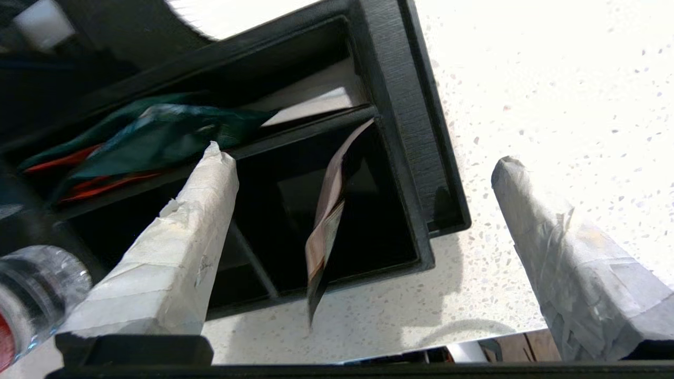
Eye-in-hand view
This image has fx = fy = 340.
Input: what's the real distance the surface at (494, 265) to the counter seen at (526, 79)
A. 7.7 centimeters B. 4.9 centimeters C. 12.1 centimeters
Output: C
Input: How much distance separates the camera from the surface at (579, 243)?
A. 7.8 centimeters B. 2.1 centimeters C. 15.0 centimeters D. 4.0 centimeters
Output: A
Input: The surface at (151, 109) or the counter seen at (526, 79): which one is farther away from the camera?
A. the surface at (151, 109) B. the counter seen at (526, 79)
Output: B
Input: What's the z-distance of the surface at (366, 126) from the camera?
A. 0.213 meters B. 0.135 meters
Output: B
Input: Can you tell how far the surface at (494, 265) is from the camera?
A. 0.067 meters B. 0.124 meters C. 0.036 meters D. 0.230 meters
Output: D
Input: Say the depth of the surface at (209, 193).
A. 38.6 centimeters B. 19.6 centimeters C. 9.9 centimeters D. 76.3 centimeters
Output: C
